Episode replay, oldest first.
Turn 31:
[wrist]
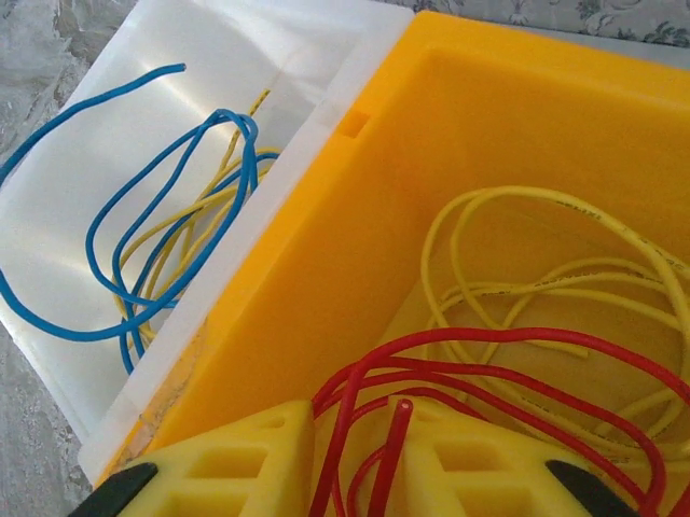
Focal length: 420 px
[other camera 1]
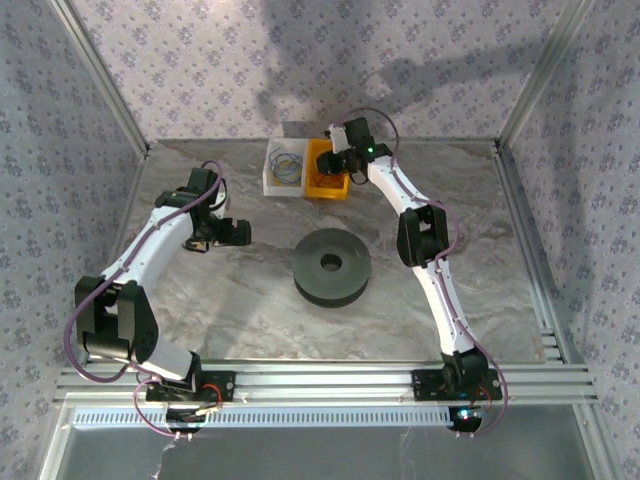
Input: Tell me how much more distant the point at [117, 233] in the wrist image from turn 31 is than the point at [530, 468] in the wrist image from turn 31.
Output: Looks like 5.0 inches.
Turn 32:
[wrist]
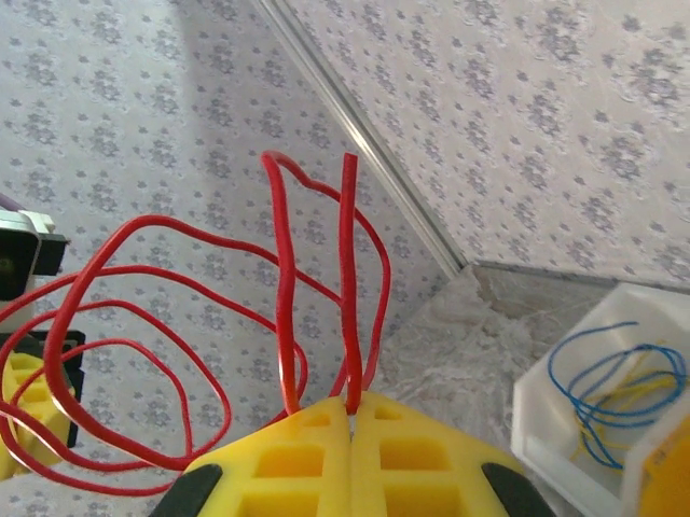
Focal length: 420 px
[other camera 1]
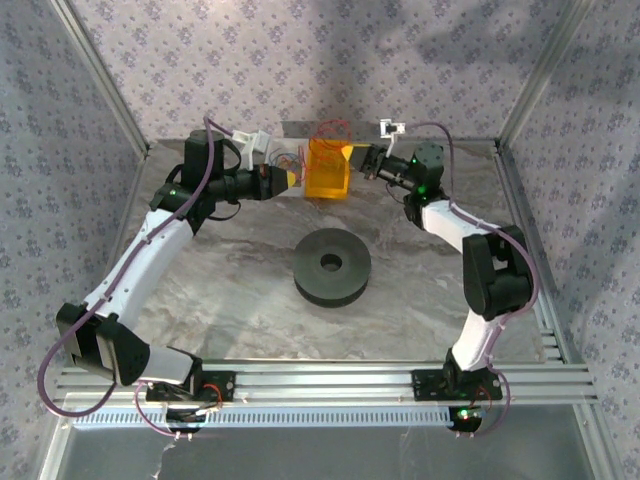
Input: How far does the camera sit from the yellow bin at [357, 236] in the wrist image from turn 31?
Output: Its depth is about 4.4 inches.
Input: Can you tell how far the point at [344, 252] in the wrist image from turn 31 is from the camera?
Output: The point at [344, 252] in the wrist image from turn 31 sits about 4.4 inches away.
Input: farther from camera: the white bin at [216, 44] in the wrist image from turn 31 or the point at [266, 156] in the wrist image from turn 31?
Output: It would be the point at [266, 156] in the wrist image from turn 31.
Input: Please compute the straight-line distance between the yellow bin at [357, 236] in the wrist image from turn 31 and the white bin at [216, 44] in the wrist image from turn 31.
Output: They're about 4.2 inches apart.
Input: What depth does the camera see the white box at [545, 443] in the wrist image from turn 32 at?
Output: About 13.7 inches.
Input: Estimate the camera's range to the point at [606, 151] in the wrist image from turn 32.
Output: Depth: 15.9 inches.
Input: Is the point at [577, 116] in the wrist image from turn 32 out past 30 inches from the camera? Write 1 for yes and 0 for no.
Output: 0
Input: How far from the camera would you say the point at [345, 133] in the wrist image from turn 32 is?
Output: Depth: 30.5 inches.
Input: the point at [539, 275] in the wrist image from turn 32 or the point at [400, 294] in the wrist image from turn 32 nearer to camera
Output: It looks like the point at [539, 275] in the wrist image from turn 32 is nearer.
